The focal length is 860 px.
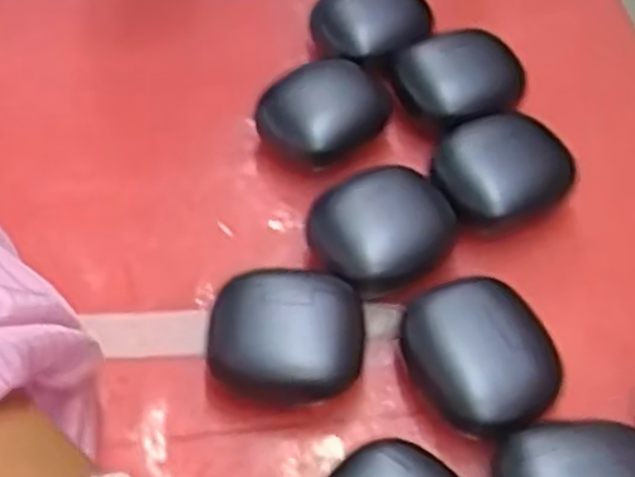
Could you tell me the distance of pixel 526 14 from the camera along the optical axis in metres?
0.451

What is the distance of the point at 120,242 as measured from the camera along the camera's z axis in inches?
14.20

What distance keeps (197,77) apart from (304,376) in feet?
0.604

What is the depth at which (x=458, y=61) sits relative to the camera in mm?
389

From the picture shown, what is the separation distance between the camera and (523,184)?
353mm

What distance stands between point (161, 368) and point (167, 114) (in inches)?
5.28

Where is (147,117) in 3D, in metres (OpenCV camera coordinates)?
(-0.080, -0.057, 0.403)

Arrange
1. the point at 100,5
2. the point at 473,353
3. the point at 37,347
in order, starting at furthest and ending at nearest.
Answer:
the point at 100,5
the point at 473,353
the point at 37,347

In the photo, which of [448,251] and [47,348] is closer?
[47,348]

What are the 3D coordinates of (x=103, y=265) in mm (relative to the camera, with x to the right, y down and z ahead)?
(-88, 11, 353)

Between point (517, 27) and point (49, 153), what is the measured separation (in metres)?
0.244

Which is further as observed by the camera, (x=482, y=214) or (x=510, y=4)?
(x=510, y=4)

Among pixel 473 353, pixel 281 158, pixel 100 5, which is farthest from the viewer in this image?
pixel 100 5

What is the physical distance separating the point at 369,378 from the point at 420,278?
4.3cm

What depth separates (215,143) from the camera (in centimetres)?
40.1

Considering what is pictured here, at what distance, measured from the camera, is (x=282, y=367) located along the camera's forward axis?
1.000 feet

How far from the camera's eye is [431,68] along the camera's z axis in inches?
15.32

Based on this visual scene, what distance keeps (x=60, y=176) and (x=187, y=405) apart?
0.427 ft

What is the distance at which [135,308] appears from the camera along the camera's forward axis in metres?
0.343

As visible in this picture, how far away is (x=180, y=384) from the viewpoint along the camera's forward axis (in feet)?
1.065

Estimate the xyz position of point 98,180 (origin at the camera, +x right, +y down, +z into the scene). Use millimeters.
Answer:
(-98, -26, 383)

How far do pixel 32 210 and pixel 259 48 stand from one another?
5.69 inches

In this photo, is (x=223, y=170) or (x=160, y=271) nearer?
(x=160, y=271)
